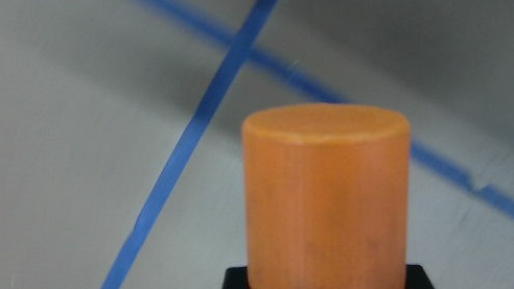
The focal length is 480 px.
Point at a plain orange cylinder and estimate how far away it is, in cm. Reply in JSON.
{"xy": [327, 165], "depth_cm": 12.1}
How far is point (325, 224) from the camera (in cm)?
12.4
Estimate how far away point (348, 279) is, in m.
0.13
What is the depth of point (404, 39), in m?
0.26
